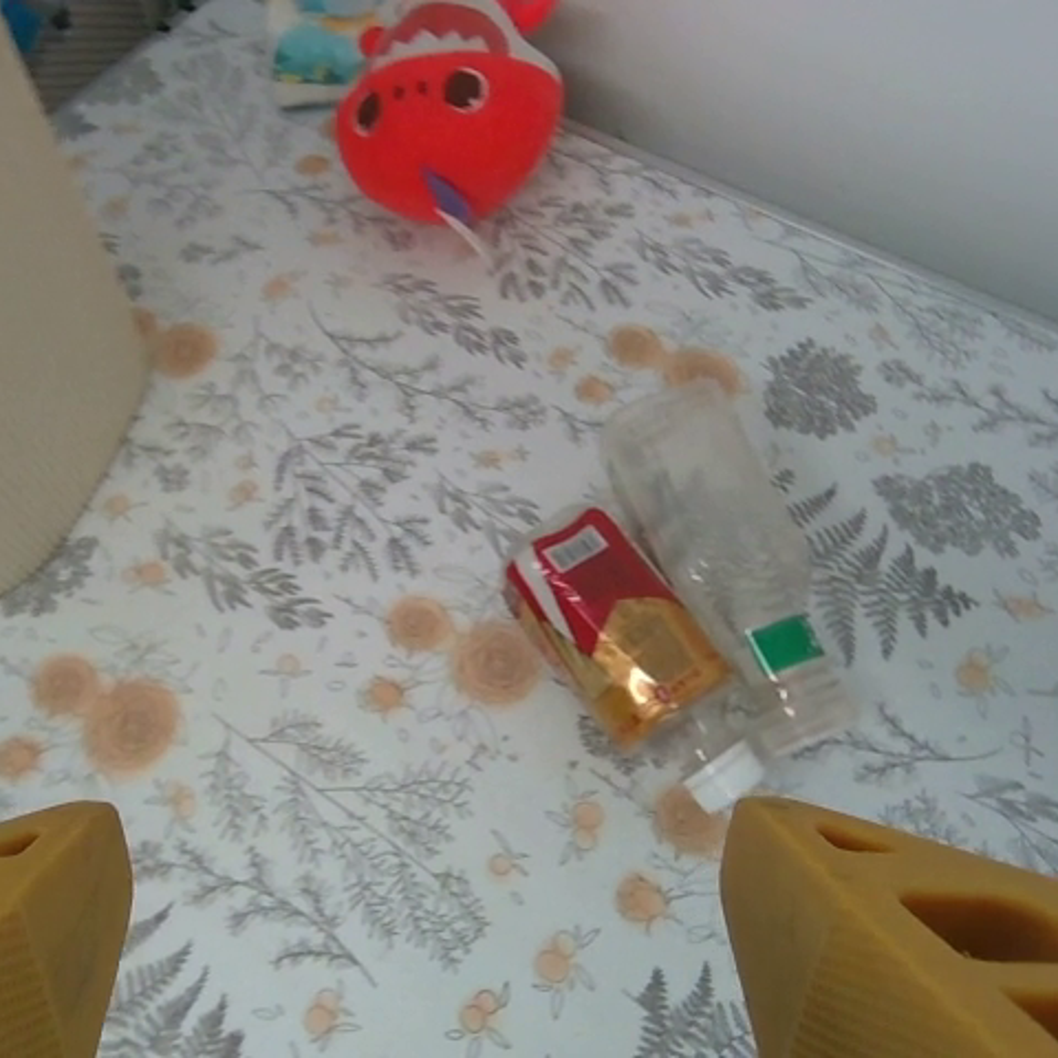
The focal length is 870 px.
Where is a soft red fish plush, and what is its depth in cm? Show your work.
Pixel: (439, 102)
Endpoints: (363, 70), (548, 149)
Size in pixels = sqrt((548 - 363)^2 + (149 - 70)^2) = 201 px
Actual size: about 11.2 cm
Distance = focal length * actual size / size in pixels = 870 * 11.2 / 201 = 48.5 cm
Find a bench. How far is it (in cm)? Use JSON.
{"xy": [285, 510], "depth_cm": 45.2}
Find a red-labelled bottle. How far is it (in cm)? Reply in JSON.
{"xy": [618, 616], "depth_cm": 34.9}
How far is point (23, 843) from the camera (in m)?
0.08
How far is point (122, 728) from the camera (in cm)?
40.6
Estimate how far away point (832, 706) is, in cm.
34.7
